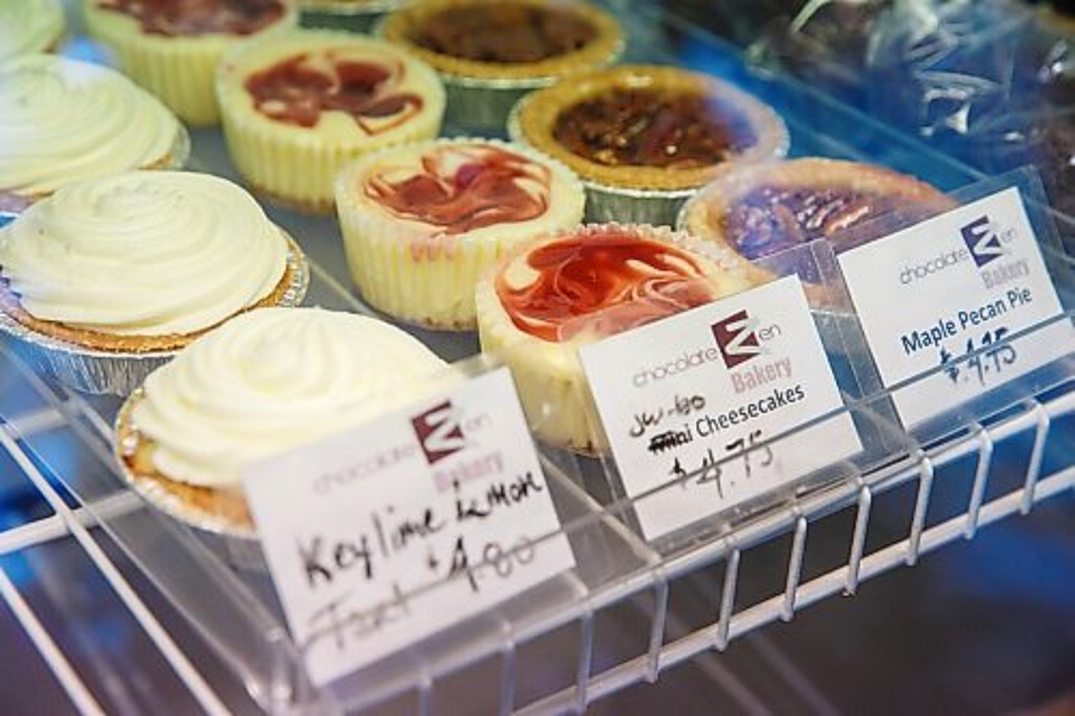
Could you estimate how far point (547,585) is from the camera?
Looks like 574 mm.
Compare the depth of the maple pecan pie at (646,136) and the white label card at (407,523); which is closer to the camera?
The white label card, it seems.
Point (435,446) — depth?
Estimated at 557 mm.
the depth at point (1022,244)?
Approximately 670 mm.
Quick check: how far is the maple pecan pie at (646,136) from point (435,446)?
About 319 mm.
